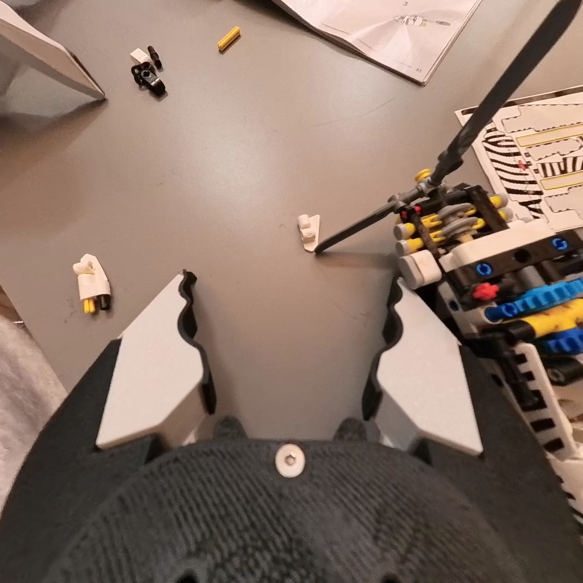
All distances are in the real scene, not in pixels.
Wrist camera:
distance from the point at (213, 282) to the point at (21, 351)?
11.6 cm
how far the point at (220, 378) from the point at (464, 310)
12.1 cm
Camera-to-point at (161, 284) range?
14.7 cm
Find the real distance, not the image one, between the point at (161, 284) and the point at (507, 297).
16.8 cm
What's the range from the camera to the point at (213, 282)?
14.8 cm
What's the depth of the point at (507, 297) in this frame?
9.1 cm
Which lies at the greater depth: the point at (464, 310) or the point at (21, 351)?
the point at (21, 351)
